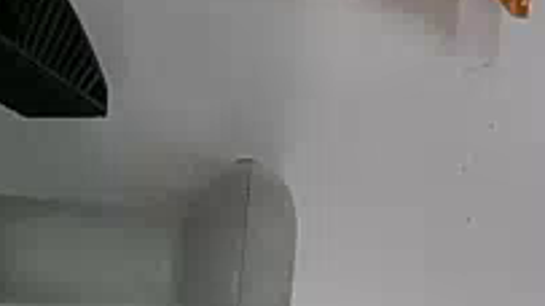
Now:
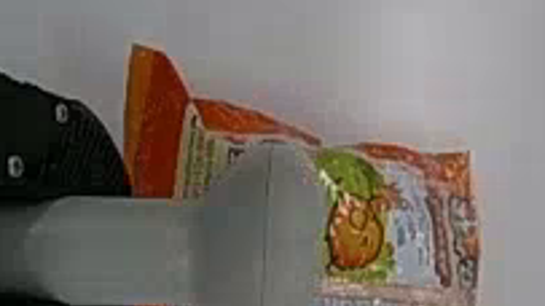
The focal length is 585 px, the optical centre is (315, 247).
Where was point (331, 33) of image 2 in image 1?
out of view
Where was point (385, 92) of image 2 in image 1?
out of view
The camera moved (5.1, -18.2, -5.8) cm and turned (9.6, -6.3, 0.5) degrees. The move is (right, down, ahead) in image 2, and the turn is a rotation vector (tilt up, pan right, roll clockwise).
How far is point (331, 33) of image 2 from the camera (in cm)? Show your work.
Same point in image 1: out of view, so can't triangulate
Depth ~ 36.5 cm
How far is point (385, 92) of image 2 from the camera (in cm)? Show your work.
Same point in image 1: out of view, so can't triangulate
Depth ~ 38.4 cm
